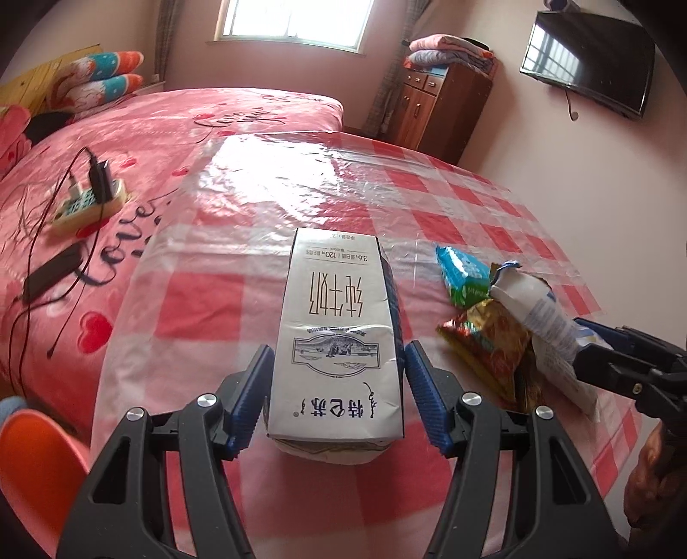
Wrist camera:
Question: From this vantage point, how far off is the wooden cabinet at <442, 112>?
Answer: 1.25m

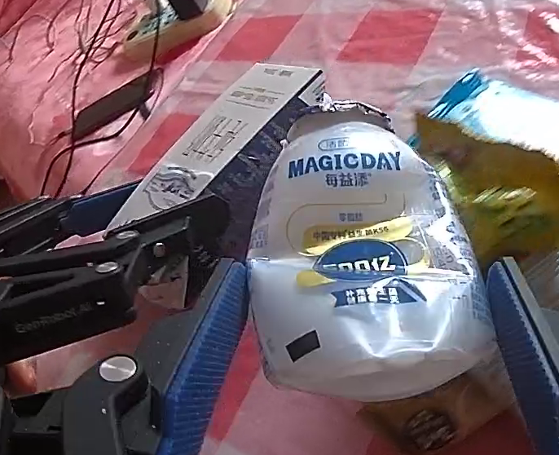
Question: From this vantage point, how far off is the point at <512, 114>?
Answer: 0.18m

